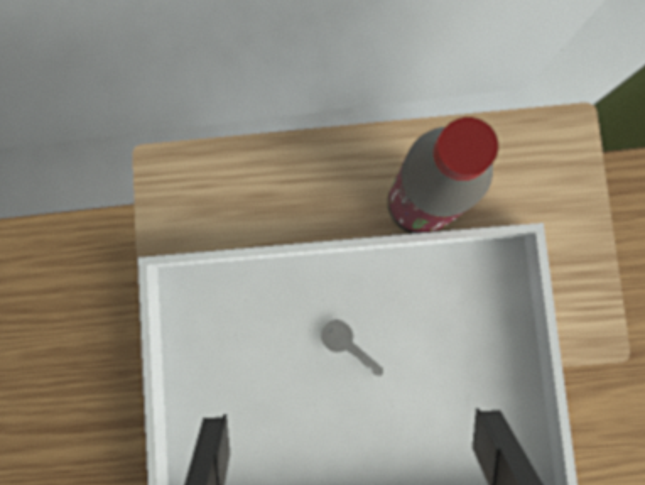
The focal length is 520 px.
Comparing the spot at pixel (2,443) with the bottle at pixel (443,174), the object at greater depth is the spot at pixel (2,443).
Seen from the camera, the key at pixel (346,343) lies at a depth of 396 millimetres.
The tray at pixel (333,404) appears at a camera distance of 394 millimetres.
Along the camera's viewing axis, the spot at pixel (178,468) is 391 millimetres out.
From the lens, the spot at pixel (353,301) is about 402 millimetres away.
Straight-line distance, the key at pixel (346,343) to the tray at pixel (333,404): 47 millimetres.
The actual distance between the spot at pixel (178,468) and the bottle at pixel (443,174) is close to 295 millimetres.
